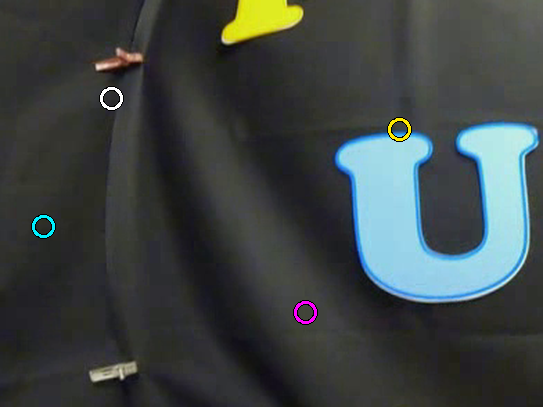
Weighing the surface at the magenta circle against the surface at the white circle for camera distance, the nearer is the surface at the magenta circle.
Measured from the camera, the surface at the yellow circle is 68.7 centimetres away.
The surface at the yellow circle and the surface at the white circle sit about 64.2 centimetres from each other.
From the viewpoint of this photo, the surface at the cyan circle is 76.8 centimetres away.
